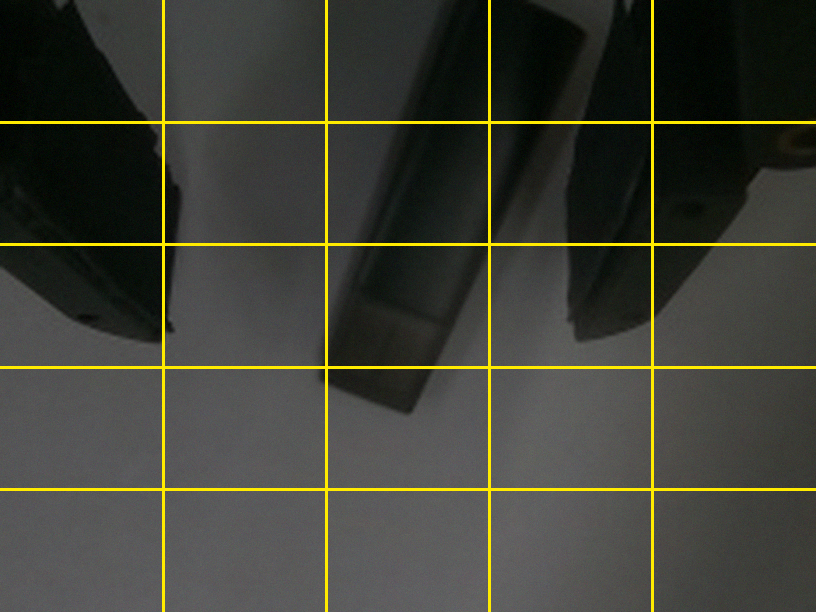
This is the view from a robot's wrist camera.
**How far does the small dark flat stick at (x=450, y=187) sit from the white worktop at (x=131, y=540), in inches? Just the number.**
3.3

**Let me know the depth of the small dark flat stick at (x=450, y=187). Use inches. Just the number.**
4.3

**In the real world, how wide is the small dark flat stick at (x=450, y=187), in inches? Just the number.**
0.7

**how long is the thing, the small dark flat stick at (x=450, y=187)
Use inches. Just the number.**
2.4

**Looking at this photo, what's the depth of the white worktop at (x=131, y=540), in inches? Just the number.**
5.3

